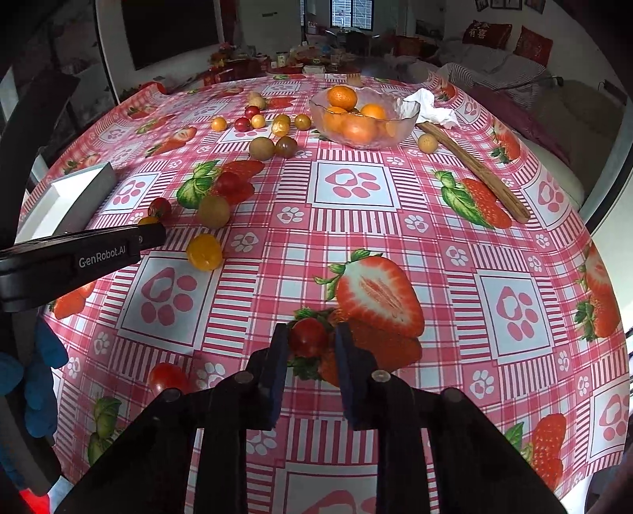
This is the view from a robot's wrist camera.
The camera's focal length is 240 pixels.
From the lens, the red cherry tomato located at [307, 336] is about 5 inches away.
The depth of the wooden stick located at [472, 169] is 9 inches.
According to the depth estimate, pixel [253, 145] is 8 inches from the camera.
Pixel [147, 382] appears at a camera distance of 4 inches.
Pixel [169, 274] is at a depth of 6 inches.
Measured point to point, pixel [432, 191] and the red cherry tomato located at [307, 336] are 7 inches apart.
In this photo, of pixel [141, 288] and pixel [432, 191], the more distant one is pixel [432, 191].
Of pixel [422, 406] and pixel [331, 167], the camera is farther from pixel [331, 167].
